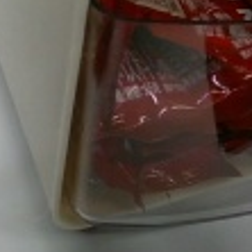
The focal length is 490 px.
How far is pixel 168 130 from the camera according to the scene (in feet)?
0.359

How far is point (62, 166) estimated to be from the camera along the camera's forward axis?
10.6 centimetres

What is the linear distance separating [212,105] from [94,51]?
3.4 cm

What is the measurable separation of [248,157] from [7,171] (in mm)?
73

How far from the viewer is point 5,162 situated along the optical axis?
0.156 metres

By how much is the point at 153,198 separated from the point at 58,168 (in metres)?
0.029

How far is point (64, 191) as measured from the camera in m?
0.114

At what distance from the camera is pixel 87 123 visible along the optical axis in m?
0.096

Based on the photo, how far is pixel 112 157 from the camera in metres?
0.108

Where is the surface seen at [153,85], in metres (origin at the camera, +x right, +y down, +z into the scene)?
(0.005, -0.008, 0.099)

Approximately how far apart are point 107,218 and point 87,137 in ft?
0.100

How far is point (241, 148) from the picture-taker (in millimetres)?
123

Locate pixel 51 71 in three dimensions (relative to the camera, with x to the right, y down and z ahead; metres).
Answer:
(-0.015, -0.011, 0.098)

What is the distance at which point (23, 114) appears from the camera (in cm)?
13.3

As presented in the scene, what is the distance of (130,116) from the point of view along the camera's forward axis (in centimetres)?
10.2

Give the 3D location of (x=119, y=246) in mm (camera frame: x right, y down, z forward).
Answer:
(-2, 34, 142)

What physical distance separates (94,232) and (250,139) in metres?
0.052
